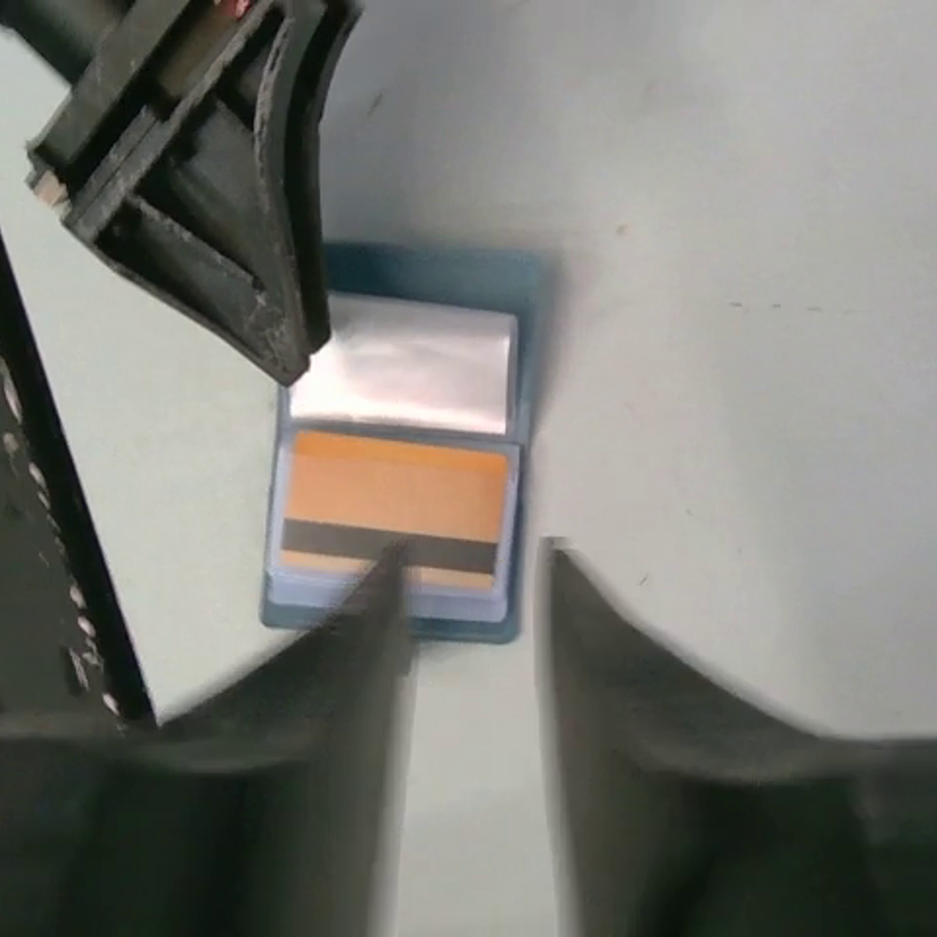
### Given the gripper's current pointing direction, how far ahead of the fingertips is the orange-tan credit card in m? Tell me briefly.
It's 0.123 m.

### Which way should the end effector shift to line up with the orange-tan credit card, left or right? Tell me briefly.
left

### How far sideways must you move the gripper to be aligned with the card holder at (405, 420) in m? Tell me briefly.
Around 0.030 m to the left.

### By how much should the gripper move forward to bring its tips level with the card holder at (405, 420) in m? Tell me briefly.
0.149 m from the fingertips.

